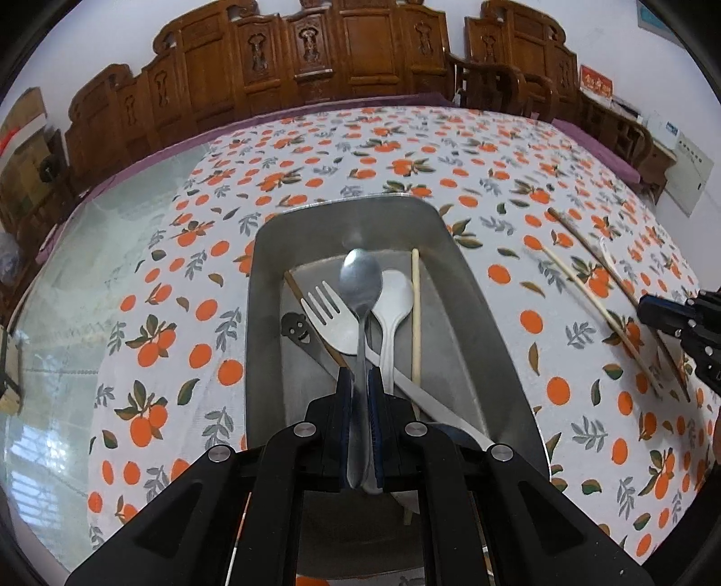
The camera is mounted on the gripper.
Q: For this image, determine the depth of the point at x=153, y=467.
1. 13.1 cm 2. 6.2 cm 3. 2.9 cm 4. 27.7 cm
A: 1.
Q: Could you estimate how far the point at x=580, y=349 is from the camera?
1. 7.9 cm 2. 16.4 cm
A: 2.
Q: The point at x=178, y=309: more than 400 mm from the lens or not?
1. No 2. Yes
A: 1.
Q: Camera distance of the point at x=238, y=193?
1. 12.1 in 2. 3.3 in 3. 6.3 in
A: 1.
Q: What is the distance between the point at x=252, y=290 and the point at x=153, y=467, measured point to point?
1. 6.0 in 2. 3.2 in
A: 1.
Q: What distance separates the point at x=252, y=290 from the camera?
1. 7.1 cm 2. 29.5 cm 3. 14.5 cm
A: 3.
